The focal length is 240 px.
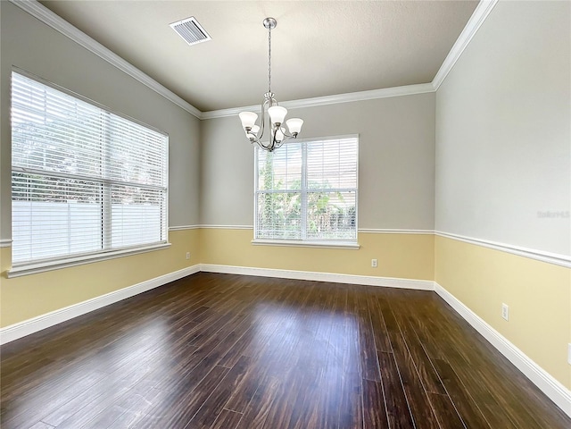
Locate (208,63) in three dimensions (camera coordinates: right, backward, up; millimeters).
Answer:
(-963, -3043, 1888)

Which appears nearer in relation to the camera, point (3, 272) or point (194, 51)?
point (3, 272)

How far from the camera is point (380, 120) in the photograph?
12.2ft

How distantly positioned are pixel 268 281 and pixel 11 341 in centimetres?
280

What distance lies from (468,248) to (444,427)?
1.83 m

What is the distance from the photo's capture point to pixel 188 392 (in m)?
1.50

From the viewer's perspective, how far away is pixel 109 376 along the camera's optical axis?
1645mm

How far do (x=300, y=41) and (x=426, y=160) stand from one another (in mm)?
2366

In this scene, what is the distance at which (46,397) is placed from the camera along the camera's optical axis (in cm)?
146

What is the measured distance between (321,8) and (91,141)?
2765 millimetres

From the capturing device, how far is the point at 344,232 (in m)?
3.91

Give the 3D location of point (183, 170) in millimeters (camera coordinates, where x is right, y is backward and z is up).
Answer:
(-1757, -4191, 759)

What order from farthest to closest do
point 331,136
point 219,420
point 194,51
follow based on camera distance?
point 331,136 → point 194,51 → point 219,420

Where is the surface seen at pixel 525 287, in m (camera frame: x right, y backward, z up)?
(1.71, -1.73, -0.52)

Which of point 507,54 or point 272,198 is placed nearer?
point 507,54

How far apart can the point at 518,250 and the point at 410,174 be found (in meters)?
2.03

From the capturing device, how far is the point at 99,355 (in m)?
1.89

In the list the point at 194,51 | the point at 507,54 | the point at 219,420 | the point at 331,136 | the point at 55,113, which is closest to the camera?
the point at 219,420

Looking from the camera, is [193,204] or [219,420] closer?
[219,420]

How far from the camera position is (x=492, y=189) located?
2.12m

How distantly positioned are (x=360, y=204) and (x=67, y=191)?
367 cm

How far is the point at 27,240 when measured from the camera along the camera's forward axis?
2207 mm

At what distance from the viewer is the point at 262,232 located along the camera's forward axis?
171 inches
